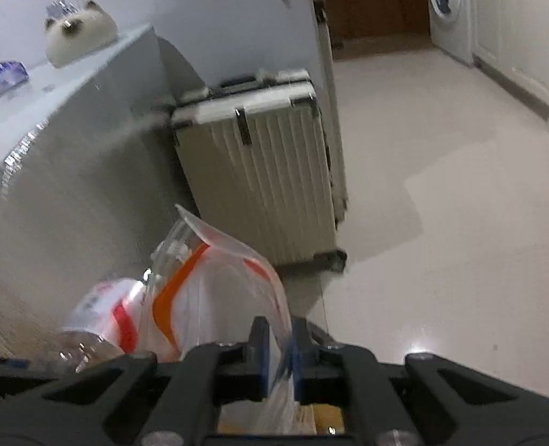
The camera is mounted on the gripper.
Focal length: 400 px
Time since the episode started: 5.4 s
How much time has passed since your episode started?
5.4 seconds
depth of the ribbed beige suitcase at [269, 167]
About 92.8 centimeters.
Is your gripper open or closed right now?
My gripper looks closed, or very nearly so, with its two black fingers close together.
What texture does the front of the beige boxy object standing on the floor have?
Its front is ribbed with straight lines running up and down.
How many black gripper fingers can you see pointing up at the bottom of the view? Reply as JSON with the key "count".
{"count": 2}
